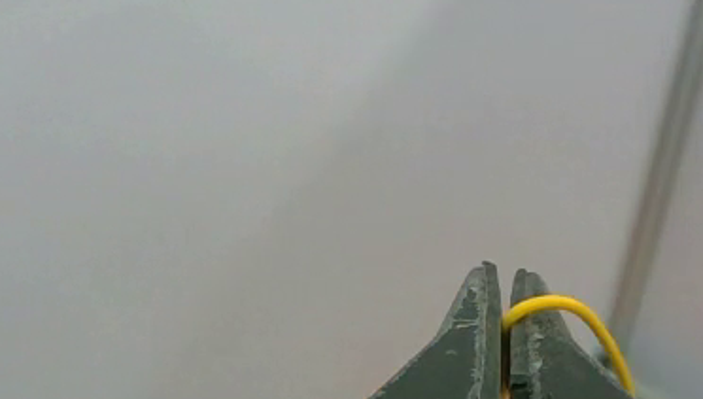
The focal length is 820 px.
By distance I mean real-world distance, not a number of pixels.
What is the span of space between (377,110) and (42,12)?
26.3cm

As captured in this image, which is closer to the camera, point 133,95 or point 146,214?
point 133,95

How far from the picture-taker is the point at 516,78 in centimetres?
75.9

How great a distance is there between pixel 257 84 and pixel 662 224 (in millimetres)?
625

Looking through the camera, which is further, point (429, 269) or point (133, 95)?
point (429, 269)

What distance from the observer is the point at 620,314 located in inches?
42.42

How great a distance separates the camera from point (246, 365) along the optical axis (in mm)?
690

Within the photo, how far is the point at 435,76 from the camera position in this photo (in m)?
0.692

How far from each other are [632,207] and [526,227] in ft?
0.717

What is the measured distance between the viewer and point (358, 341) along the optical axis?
2.529ft

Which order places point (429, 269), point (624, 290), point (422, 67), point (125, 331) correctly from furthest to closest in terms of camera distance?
1. point (624, 290)
2. point (429, 269)
3. point (422, 67)
4. point (125, 331)

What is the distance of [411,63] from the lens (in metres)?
0.670

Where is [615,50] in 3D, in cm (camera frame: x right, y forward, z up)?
(28.3, 84.4, 16.1)

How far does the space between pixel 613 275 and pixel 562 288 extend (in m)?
0.116

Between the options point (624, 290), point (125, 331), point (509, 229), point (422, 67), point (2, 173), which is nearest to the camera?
point (2, 173)

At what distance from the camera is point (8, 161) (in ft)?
1.657

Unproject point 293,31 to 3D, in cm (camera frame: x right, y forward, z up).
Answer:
(-3.7, 58.8, 11.7)

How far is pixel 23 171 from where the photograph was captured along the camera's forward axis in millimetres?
512

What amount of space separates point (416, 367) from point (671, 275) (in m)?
0.997

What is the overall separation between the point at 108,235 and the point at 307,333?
0.709ft

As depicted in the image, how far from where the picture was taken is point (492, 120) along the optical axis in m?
0.762

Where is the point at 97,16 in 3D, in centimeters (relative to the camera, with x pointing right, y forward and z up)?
(-14.1, 50.2, 10.5)

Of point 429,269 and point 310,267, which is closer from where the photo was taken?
point 310,267
